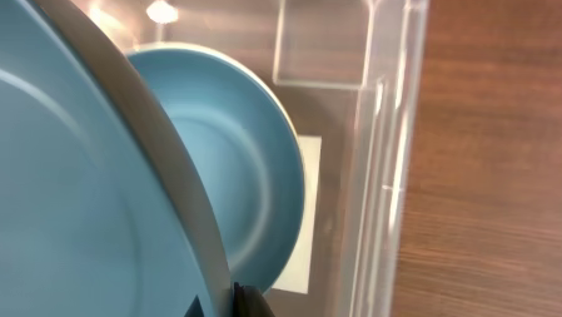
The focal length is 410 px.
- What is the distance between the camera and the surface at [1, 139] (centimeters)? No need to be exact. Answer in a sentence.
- From the lens, the surface at [1, 139] is about 10 centimeters away.
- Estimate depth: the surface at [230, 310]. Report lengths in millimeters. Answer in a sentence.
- Looking through the camera, the surface at [230, 310] is about 82 millimeters away.
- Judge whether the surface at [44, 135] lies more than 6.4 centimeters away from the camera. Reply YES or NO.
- YES
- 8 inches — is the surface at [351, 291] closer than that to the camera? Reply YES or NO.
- NO
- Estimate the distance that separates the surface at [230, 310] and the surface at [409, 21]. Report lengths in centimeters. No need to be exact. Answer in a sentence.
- As the crow flies, the surface at [230, 310] to the surface at [409, 21] is 29 centimeters.
